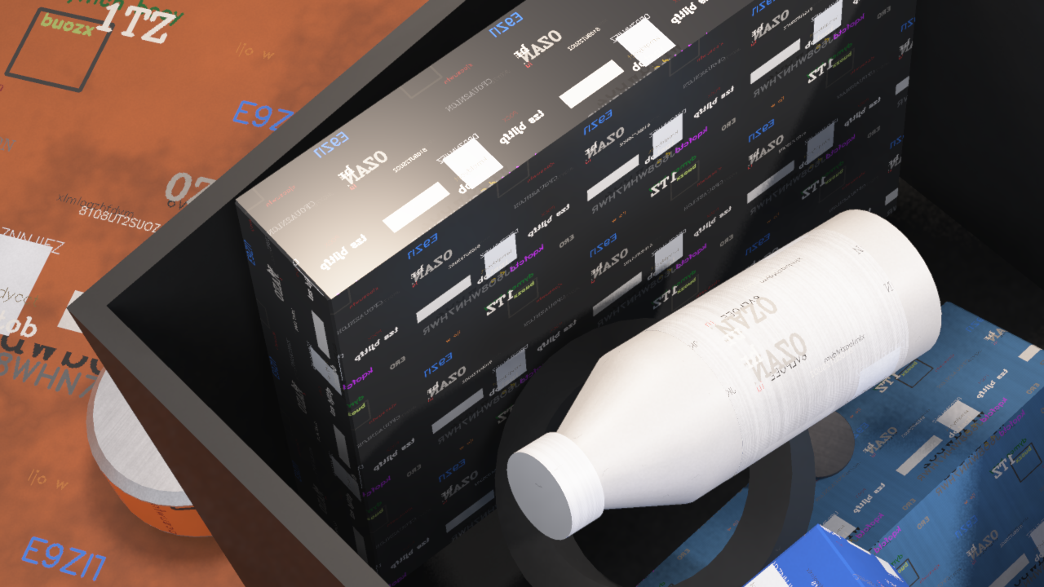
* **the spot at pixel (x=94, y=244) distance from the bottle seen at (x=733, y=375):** 40 centimeters.
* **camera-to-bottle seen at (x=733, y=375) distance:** 96 centimeters.
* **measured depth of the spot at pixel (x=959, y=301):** 118 centimeters.
